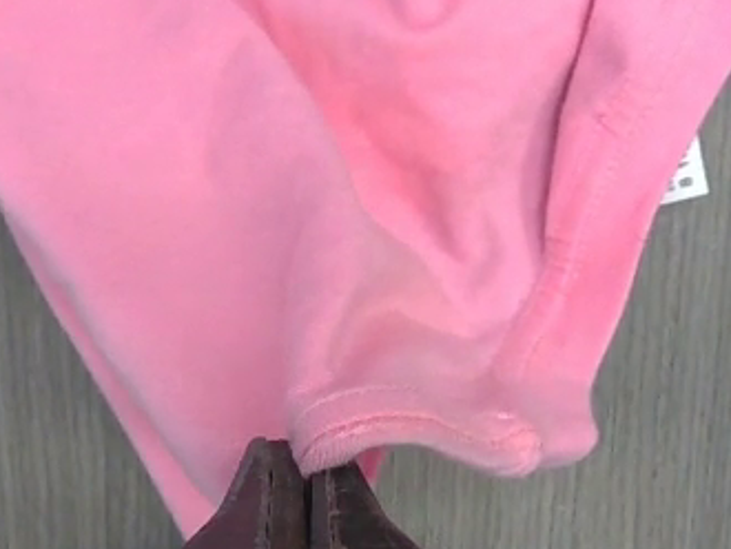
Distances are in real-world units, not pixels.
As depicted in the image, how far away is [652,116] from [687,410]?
83mm

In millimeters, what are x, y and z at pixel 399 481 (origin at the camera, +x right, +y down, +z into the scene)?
(10, 61, 250)

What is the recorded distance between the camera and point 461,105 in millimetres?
220

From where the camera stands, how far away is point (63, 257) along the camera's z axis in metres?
0.209

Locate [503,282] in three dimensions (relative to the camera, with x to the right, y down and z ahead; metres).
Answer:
(0.035, 0.002, 0.227)

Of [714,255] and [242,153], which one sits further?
[714,255]

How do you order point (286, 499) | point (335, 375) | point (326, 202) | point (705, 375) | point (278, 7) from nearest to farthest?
point (286, 499), point (335, 375), point (326, 202), point (278, 7), point (705, 375)

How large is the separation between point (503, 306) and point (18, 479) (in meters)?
0.154

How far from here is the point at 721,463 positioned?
245 millimetres

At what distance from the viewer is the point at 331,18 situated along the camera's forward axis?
0.219 meters

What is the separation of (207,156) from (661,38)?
11.2 cm

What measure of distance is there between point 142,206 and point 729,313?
15.9cm

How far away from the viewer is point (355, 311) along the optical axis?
0.579 ft

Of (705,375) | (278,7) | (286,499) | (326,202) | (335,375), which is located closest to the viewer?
(286,499)

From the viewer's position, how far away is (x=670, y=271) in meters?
0.241

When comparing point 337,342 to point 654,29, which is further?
point 654,29

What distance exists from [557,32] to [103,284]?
0.126 meters

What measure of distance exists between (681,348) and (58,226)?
0.550 feet

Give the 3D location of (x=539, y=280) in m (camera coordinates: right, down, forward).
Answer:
(0.045, 0.002, 0.228)

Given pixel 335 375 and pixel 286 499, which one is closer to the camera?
pixel 286 499

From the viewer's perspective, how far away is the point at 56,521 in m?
0.256

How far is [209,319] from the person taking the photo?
206mm

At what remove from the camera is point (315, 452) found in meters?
0.130
